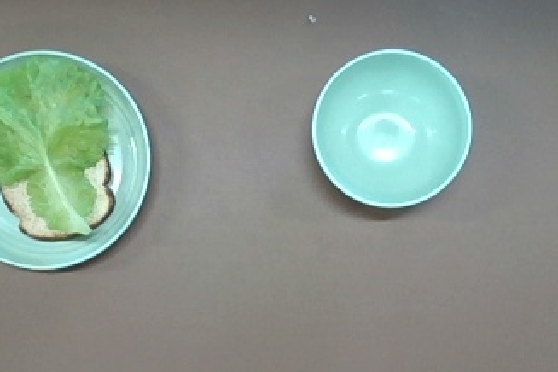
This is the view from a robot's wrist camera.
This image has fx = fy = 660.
is the green bowl seen at x=391, y=127 narrow enough for a gripper opening of 3.3 inches? (yes/no)
No
Should the green bowl seen at x=391, y=127 be slid right or left to be centred horizontally, assuming the camera doesn't move?
left
